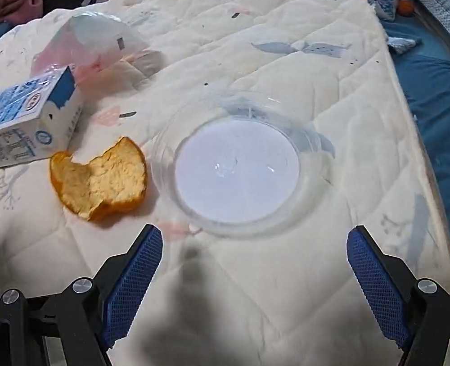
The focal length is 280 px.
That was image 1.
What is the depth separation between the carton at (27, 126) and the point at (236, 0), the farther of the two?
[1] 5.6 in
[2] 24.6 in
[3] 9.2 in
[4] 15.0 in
1
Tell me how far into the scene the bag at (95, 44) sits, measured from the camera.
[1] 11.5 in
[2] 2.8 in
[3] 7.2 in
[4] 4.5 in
3
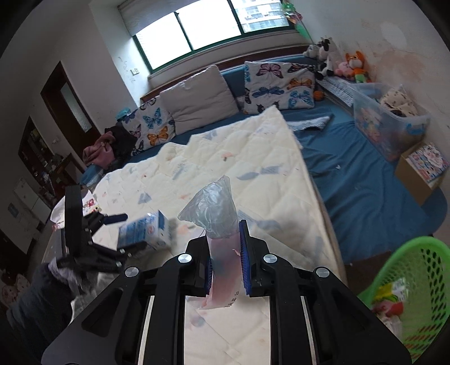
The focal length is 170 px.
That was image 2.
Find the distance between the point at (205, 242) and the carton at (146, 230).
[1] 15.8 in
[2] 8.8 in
2
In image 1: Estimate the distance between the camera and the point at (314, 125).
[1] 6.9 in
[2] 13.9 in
1
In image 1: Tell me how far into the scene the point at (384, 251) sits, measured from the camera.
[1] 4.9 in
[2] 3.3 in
1
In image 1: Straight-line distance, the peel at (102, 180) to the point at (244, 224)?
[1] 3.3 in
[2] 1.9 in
1
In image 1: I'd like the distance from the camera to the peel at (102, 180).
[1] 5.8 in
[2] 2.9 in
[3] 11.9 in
1
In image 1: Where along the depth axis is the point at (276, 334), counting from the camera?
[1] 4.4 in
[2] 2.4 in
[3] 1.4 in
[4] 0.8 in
1
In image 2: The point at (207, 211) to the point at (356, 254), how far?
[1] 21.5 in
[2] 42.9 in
1
